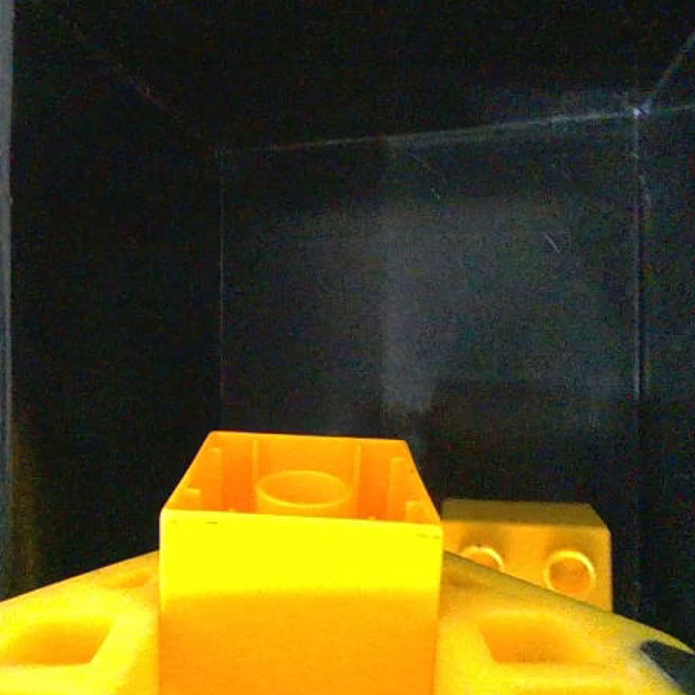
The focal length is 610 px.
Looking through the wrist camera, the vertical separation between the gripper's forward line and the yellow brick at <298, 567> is 21 mm up.
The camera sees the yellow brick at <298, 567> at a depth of 67 mm.
